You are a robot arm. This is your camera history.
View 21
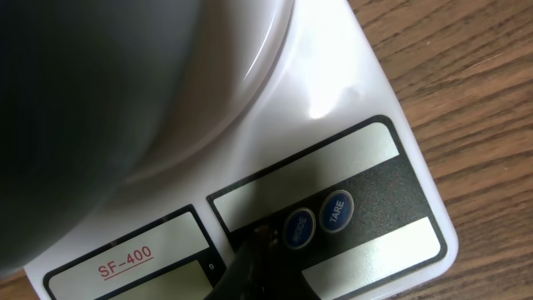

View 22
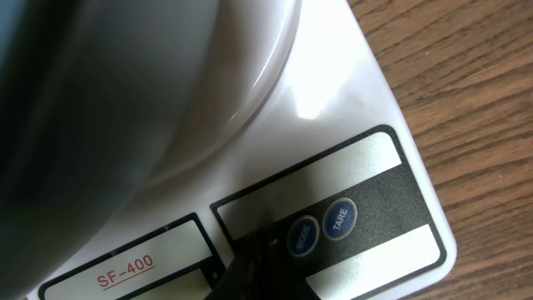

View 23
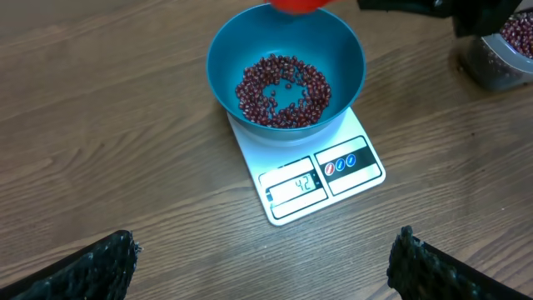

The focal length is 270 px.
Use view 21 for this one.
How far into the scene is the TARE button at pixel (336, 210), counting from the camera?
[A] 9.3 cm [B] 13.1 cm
A
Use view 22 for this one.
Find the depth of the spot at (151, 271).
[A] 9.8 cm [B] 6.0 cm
A
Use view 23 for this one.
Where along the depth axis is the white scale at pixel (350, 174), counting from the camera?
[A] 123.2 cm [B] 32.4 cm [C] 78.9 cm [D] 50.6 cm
B
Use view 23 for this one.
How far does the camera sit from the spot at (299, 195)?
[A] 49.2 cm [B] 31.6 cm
B
